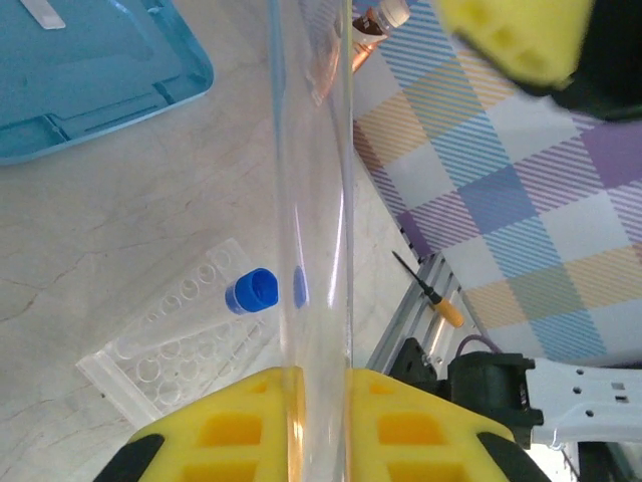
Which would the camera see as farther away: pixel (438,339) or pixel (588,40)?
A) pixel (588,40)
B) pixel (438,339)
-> B
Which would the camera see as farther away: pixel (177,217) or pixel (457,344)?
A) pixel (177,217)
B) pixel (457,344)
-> B
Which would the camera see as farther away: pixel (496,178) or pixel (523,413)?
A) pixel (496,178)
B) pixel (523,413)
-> A
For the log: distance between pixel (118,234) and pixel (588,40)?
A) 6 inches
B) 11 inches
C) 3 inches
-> B
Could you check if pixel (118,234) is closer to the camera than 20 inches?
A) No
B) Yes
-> B
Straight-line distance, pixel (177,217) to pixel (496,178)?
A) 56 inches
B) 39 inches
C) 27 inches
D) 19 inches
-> D
